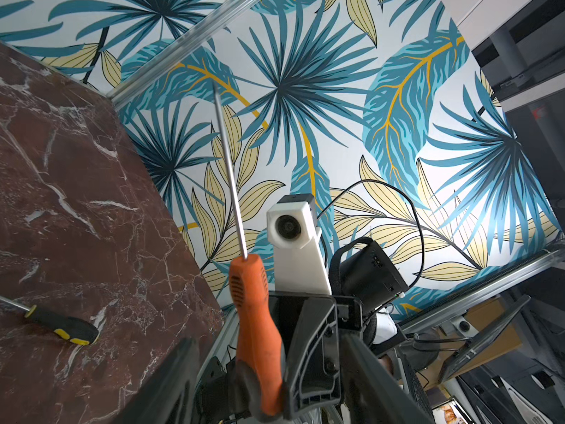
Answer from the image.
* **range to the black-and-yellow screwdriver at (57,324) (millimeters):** 276
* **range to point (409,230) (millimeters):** 712
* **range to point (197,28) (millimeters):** 691
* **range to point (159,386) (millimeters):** 66
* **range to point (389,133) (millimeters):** 694
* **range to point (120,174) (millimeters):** 561
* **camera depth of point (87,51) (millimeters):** 562
